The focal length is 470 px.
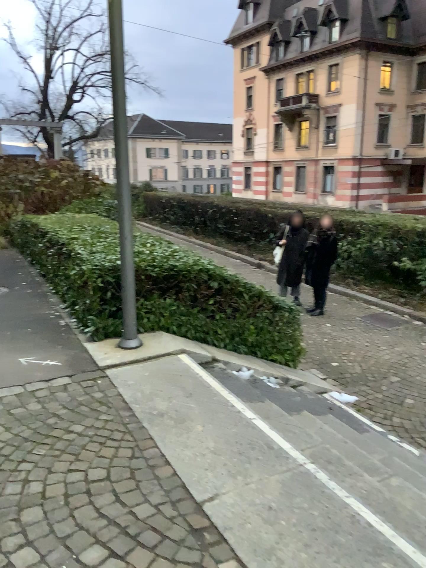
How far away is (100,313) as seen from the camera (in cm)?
448

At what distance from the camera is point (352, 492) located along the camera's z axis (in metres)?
2.34

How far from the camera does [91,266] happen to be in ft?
14.5

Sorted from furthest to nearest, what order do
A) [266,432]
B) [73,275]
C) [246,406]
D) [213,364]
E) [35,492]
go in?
[73,275] > [213,364] > [246,406] > [266,432] > [35,492]

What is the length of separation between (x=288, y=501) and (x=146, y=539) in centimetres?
69

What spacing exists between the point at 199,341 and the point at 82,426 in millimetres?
1852

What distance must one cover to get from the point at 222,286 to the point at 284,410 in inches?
65.8

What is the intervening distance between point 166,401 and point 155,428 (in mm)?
341

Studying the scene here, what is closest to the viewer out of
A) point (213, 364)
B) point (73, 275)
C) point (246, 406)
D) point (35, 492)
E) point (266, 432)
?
point (35, 492)

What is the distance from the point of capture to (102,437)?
2770 millimetres

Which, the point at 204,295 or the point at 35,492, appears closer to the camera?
the point at 35,492

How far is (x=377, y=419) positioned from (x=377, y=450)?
1304mm

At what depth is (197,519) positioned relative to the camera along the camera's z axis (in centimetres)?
216

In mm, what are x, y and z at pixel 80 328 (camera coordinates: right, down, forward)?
(-1240, 475, 4422)

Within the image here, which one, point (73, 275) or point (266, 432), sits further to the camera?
point (73, 275)

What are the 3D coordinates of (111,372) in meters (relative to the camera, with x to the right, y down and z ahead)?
(-0.78, 0.74, 3.65)

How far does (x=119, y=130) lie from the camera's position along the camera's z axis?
143 inches

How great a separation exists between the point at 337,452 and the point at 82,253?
9.96 feet

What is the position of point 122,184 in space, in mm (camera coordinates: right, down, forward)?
(-712, -740, 3730)

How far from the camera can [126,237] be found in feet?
12.7

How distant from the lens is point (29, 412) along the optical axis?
3.03 meters

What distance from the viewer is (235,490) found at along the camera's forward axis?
2.35 m

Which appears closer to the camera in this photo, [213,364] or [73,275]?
[213,364]
